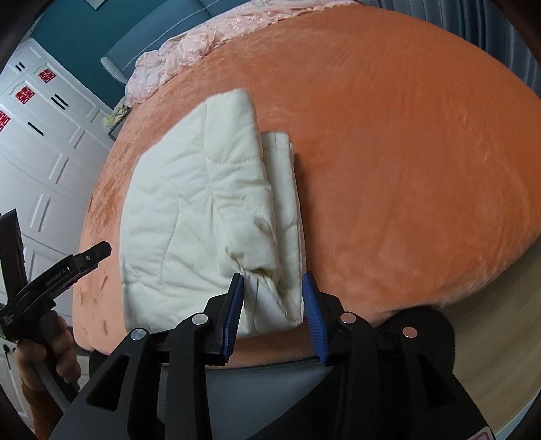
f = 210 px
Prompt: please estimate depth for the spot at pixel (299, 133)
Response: 304 millimeters

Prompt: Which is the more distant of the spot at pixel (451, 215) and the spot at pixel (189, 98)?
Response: the spot at pixel (189, 98)

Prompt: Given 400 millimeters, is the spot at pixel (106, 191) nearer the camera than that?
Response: no

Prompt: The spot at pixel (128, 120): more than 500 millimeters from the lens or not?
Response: yes

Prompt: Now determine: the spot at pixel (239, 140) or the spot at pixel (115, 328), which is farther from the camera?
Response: the spot at pixel (115, 328)

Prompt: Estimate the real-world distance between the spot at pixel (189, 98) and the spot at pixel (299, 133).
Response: 548 millimeters

